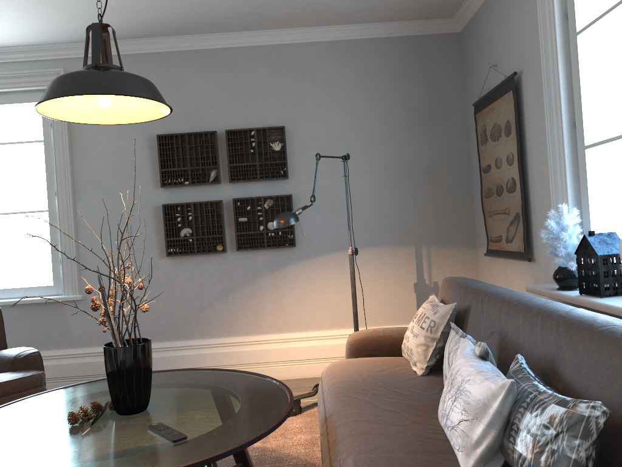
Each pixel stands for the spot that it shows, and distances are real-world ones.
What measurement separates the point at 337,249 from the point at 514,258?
1386 millimetres

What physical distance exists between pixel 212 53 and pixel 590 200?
118 inches

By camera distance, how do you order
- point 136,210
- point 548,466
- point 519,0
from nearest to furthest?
point 548,466 → point 519,0 → point 136,210

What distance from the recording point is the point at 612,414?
132 cm

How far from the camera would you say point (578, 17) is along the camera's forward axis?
2622 millimetres

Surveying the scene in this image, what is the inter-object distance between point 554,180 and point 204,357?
2827 millimetres

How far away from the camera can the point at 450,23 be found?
14.0 feet

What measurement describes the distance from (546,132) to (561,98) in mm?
202

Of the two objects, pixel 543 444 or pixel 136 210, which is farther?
pixel 136 210

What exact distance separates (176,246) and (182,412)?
91.2 inches

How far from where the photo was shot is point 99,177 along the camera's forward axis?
4.27 meters

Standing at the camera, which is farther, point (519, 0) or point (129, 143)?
point (129, 143)

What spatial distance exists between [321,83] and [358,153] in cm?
63

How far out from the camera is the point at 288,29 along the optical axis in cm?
421

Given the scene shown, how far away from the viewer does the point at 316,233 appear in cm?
428

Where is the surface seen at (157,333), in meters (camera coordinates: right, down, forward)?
(-1.21, 0.82, 4.26)

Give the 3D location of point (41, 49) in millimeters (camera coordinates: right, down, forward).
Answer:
(-2107, -1410, 4214)

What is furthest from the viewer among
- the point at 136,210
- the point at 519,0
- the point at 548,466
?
the point at 136,210

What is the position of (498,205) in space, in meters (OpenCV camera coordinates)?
(1.27, -0.16, 3.64)

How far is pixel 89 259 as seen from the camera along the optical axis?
4.26 metres

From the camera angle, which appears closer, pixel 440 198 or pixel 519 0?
pixel 519 0

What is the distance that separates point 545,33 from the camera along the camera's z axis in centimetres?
283

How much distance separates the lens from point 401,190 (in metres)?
4.29
